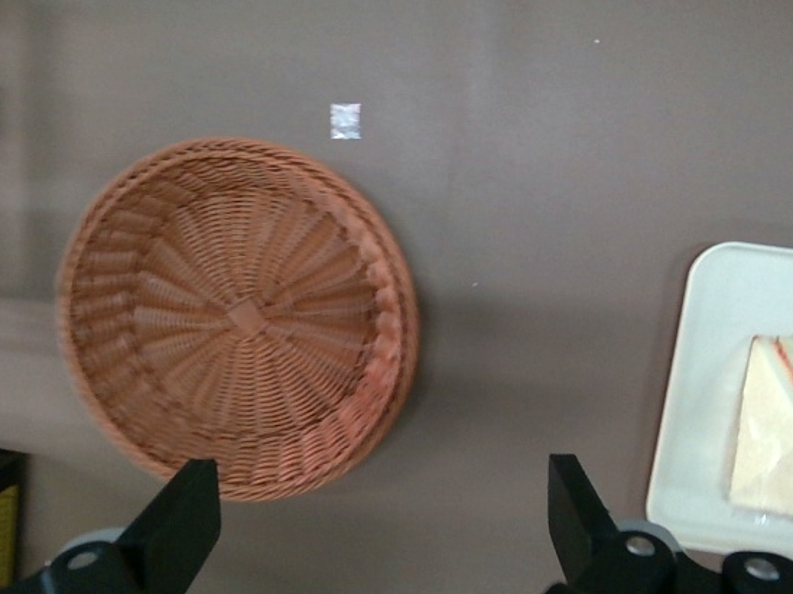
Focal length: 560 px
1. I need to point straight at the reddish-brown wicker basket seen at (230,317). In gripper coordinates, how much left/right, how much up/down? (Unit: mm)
Shift 152 millimeters to the left and 51 millimeters down.
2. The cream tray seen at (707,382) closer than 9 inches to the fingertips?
No.
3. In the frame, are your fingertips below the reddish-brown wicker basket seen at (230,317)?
Yes.
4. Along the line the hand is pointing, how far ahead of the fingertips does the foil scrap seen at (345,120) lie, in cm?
33.3 centimeters more.
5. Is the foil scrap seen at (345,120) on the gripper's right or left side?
Left, judging by the image.
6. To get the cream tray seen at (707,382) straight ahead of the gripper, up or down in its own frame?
In the gripper's frame, pointing straight at the cream tray seen at (707,382) requires the gripper to move down.
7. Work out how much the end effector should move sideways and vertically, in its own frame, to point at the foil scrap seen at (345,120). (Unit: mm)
To line the gripper up with the foil scrap seen at (345,120) in its own frame, it should move 50 millimeters to the left and 116 millimeters up.
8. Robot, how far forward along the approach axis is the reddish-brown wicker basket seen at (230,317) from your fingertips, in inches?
About 12.6 inches along the axis.
